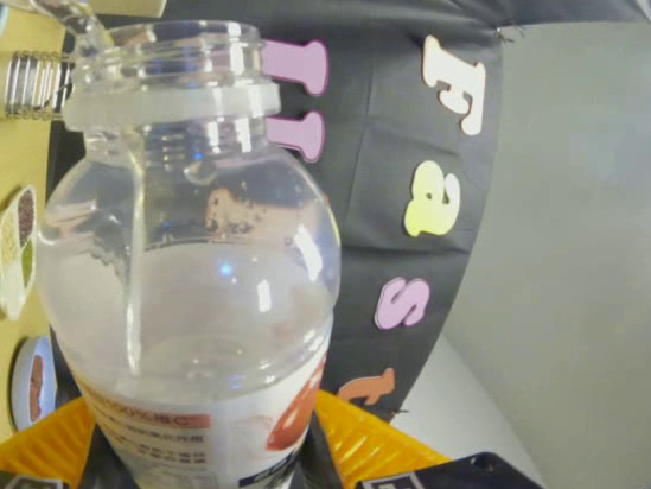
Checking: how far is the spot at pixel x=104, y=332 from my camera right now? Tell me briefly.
The spot at pixel x=104, y=332 lies at roughly 6.1 centimeters from the camera.

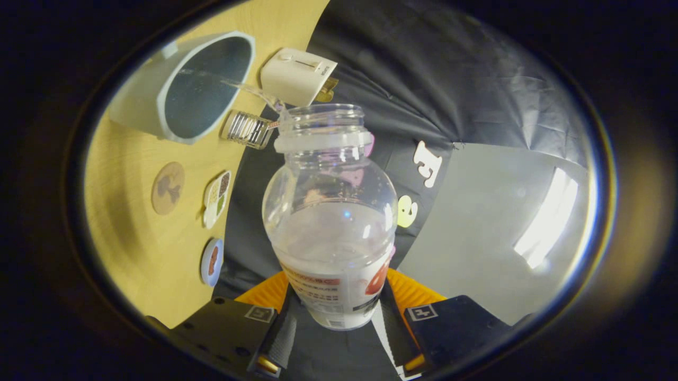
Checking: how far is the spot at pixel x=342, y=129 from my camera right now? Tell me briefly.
The spot at pixel x=342, y=129 lies at roughly 6.6 centimeters from the camera.

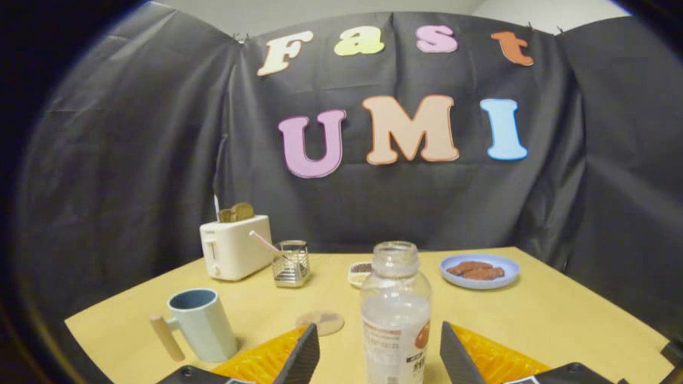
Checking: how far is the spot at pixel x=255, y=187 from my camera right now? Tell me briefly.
The spot at pixel x=255, y=187 lies at roughly 108.6 centimeters from the camera.

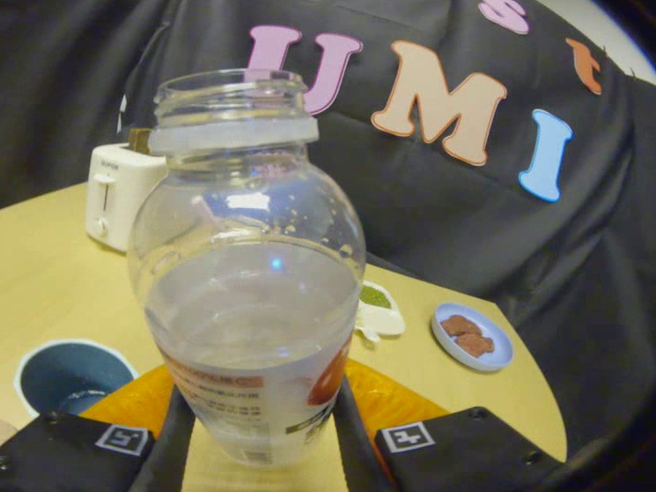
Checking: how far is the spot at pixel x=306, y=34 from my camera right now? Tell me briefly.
The spot at pixel x=306, y=34 lies at roughly 63.9 centimeters from the camera.

